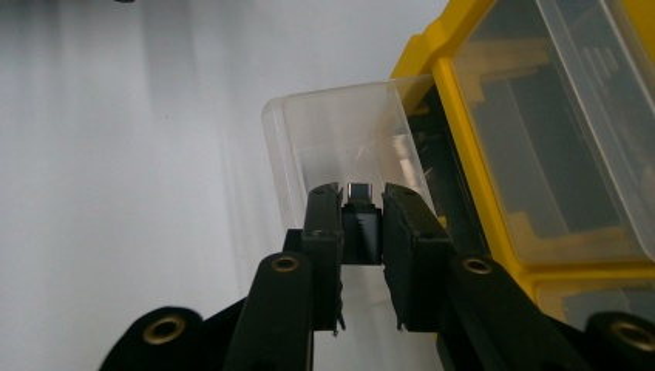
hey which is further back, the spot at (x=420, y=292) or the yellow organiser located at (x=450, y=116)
Probably the yellow organiser located at (x=450, y=116).
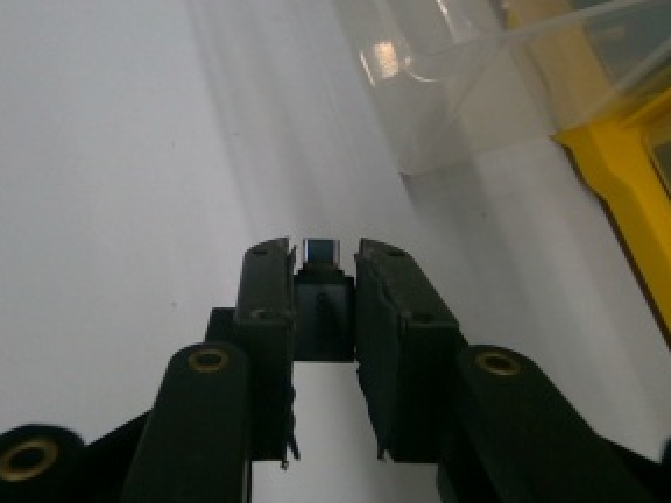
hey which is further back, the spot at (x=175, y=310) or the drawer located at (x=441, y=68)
Probably the spot at (x=175, y=310).
